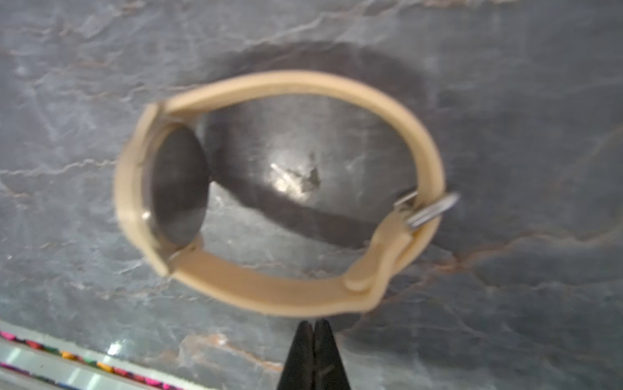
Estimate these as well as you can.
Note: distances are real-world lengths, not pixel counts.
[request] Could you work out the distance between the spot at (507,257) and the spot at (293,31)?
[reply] 0.083 meters
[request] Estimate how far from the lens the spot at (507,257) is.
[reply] 0.080 meters
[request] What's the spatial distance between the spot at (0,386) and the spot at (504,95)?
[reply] 0.324 meters
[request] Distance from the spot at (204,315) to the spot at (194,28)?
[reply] 0.101 meters
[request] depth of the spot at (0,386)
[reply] 0.197 meters
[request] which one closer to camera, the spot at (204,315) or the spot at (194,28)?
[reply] the spot at (194,28)
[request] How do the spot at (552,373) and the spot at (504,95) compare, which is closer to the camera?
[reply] the spot at (504,95)
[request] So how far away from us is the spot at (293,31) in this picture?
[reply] 0.072 meters
